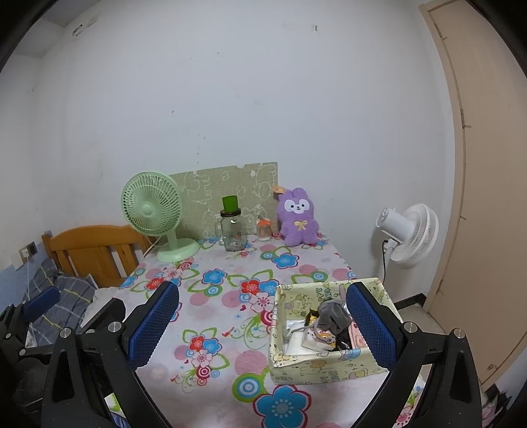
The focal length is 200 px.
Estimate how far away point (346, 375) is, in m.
0.23
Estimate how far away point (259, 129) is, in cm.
71.1
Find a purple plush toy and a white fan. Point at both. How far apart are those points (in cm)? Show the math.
Purple plush toy: at (295, 207), depth ≈ 72.3 cm
White fan: at (412, 232), depth ≈ 65.9 cm
Gap across the image ≈ 50.0 cm
Depth gap = 72.3 − 65.9 = 6.4 cm
Distance = √(gap across the image² + depth gap²) = √(50.0² + 6.4²) = 50.4 cm
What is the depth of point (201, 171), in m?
0.75
